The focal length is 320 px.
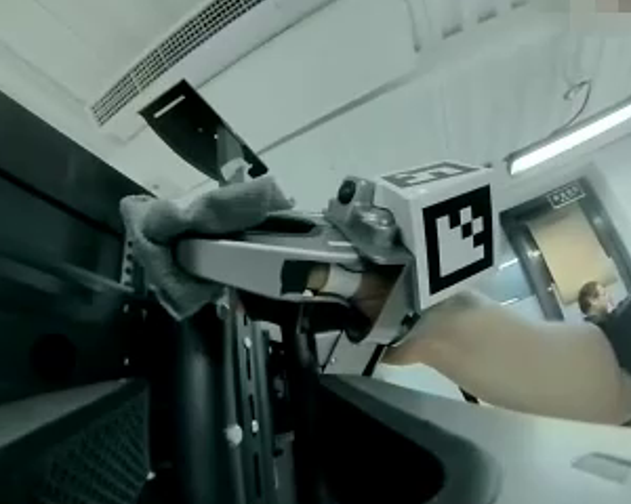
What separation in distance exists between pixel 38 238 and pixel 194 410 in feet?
0.691

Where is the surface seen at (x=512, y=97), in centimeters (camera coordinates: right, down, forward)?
(150.8, -109.3, 214.0)

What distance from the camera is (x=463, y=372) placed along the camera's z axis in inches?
8.85

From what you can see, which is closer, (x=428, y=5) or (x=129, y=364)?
(x=129, y=364)

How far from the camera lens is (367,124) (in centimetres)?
211.1

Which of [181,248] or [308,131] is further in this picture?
[308,131]

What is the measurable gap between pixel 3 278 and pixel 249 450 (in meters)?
0.268

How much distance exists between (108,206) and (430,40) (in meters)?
1.927

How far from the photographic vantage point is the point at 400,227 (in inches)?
7.22

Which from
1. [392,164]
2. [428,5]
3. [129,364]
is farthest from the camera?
[392,164]

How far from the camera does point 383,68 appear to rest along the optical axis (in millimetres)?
1348

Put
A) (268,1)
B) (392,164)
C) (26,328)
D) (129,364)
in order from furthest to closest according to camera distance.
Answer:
(392,164)
(268,1)
(129,364)
(26,328)

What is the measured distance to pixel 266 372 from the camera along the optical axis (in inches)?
14.65

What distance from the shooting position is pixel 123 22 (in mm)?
1041

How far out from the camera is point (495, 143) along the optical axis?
2616 millimetres

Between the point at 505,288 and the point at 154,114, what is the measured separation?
346.2 cm

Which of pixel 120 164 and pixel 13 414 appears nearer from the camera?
pixel 13 414

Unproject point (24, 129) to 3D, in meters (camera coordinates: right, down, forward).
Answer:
(-0.309, -0.133, 0.236)

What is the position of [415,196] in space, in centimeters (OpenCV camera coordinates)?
(5.3, -2.8, 16.7)

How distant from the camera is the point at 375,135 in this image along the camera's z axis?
2.225 meters

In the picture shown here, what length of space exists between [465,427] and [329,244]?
136 mm

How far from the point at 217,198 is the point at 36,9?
1.669 metres

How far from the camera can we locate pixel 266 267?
173mm
